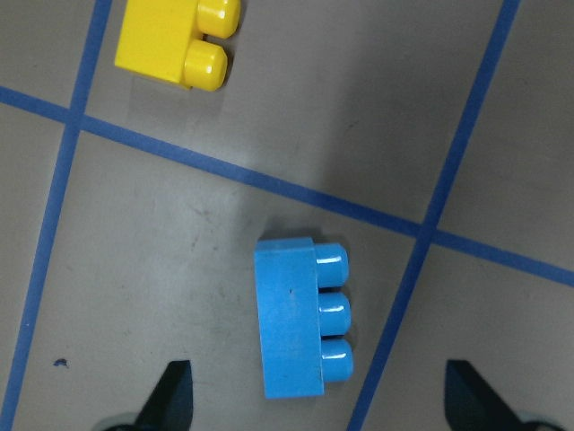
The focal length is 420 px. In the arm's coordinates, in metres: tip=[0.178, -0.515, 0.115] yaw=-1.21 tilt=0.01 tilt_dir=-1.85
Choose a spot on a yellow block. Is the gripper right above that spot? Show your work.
Yellow block: at (162, 45)
Where the gripper would land: (309, 294)
Gap right in the image: about -0.079 m
Gap up in the image: about 0.144 m
Image right, in the arm's axes = (cos(yaw), sin(yaw)) = (cos(-1.21), sin(-1.21)) = (0.353, -0.936)
Image up, in the arm's axes = (-sin(yaw), cos(yaw)) = (0.936, 0.353)
Move = gap right * image right + gap up * image up = -0.079 * (0.353, -0.936) + 0.144 * (0.936, 0.353) = (0.107, 0.125) m
New position = tip + move = (0.178, -0.515) + (0.107, 0.125) = (0.285, -0.390) m
Distance to move = sqrt(0.107^2 + 0.125^2) = 0.165 m
Lined up (within 0.02 m)? 0.165 >= 0.02, so no
